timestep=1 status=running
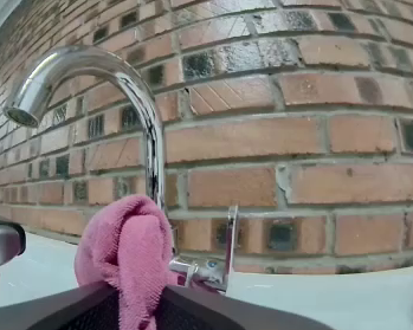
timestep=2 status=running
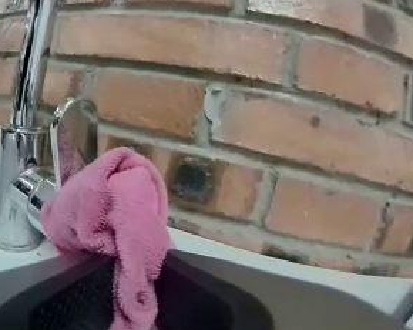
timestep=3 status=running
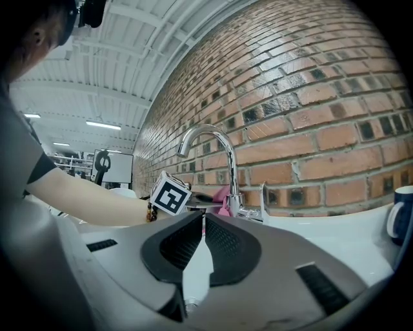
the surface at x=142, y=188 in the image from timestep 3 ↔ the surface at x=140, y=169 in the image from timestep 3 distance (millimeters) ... 436
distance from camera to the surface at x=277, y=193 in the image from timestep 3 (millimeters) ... 205
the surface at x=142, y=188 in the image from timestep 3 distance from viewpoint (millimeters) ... 1402
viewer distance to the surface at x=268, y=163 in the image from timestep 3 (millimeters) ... 229
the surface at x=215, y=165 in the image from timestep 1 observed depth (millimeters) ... 244
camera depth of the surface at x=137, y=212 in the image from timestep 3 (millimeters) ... 179
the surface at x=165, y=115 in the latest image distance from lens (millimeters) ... 867
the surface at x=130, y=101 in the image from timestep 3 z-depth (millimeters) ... 1686
